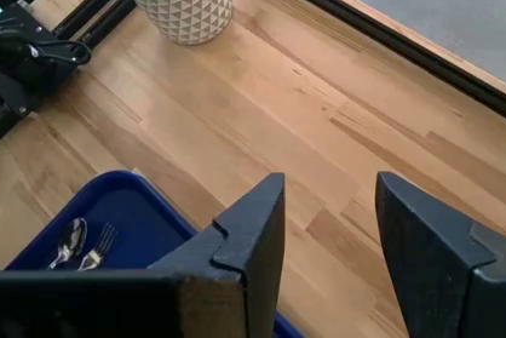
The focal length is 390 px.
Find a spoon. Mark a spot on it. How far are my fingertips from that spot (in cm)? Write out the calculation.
Where the fingertips would meet: pixel (335, 188), depth ≈ 10.9 cm
Spoon: pixel (74, 234), depth ≈ 53.3 cm
Forward = object depth - fingertip depth = 53.3 - 10.9 = 42.4 cm
Right of the fingertips ≈ -31.6 cm
Down from the fingertips ≈ 13.6 cm
Straight-line distance = sqrt(forward^2 + right^2 + down^2) = sqrt(42.4^2 + (-31.6)^2 + 13.6^2) = 54.6 cm
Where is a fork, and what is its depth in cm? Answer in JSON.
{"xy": [95, 257], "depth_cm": 52.3}
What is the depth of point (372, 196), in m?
0.502
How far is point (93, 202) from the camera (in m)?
0.554
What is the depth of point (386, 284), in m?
0.462
